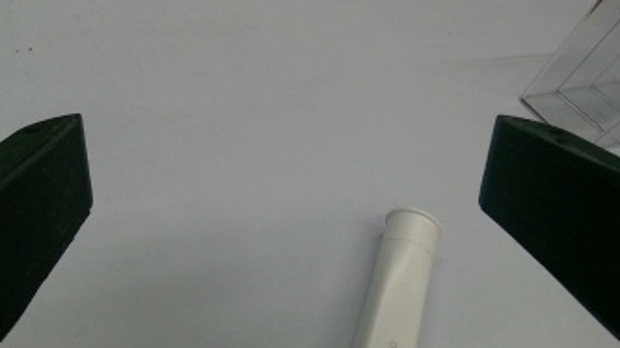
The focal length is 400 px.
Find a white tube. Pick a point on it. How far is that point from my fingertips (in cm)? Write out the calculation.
Where the fingertips would meet: pixel (295, 148), depth ≈ 11.2 cm
White tube: pixel (388, 324), depth ≈ 15.6 cm
Forward = object depth − fingertip depth = 15.6 − 11.2 = 4.4 cm
Right of the fingertips ≈ 4.0 cm
Down from the fingertips ≈ 7.2 cm
Total distance = √(forward² + right² + down²) = √(4.4² + 4.0² + 7.2²) = 9.3 cm
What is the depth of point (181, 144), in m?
0.232
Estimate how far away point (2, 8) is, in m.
0.301
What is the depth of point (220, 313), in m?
0.170
